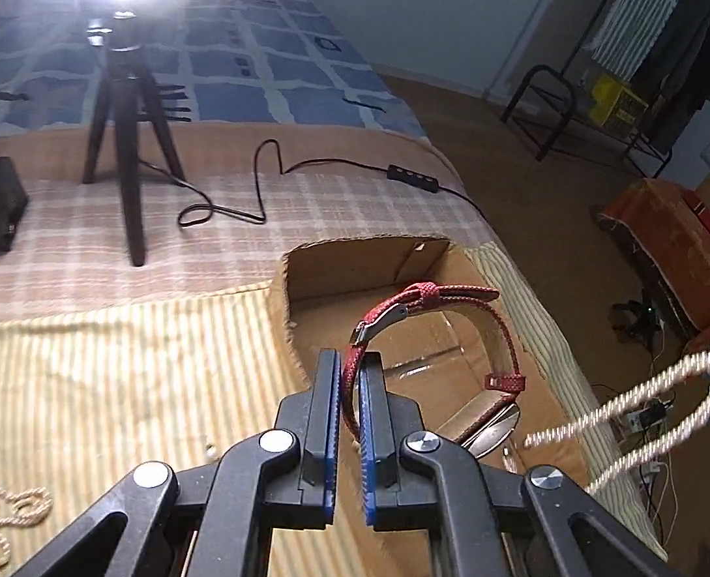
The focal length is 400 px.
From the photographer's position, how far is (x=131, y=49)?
219 mm

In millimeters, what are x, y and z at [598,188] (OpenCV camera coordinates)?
(1268, -498, 1767)

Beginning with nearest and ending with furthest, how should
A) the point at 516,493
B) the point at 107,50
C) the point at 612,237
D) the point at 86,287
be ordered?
1. the point at 516,493
2. the point at 107,50
3. the point at 86,287
4. the point at 612,237

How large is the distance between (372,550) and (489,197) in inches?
50.06

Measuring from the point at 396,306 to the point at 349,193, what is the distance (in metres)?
0.354

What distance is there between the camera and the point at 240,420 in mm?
260

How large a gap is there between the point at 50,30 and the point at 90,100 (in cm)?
38.4

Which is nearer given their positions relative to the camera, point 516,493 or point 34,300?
point 516,493

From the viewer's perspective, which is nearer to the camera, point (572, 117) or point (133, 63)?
point (133, 63)

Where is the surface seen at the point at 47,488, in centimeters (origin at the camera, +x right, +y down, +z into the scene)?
(-19.4, 13.3, 17.8)

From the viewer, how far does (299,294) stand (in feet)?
1.061

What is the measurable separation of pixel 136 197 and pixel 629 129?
2.462m

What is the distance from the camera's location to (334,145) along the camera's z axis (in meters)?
0.509

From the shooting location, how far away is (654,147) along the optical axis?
1911 millimetres

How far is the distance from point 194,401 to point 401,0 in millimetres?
1766

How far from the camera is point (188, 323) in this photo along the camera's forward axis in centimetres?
29.0

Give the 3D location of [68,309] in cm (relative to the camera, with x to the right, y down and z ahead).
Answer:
(-22.3, 2.0, 25.6)

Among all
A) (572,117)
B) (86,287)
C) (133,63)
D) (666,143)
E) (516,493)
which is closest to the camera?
(516,493)

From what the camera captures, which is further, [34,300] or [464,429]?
[34,300]

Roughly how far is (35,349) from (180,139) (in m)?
0.295

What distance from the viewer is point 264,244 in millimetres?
368

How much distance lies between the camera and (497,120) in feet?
5.935

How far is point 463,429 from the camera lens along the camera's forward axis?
0.118m
